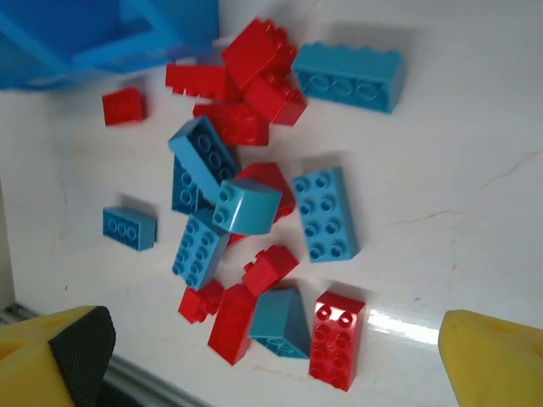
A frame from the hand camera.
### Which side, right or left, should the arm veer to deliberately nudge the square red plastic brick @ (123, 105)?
left

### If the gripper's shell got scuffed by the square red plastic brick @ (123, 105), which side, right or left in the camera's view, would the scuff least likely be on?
right

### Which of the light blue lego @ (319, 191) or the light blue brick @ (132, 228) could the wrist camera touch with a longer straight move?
the light blue brick

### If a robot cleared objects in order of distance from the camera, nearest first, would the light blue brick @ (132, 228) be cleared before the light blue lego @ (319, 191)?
no

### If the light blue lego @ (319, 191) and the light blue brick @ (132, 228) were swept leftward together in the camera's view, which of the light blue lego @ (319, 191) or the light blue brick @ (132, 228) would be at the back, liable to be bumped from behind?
the light blue lego

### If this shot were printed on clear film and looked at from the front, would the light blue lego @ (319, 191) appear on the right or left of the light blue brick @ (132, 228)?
right

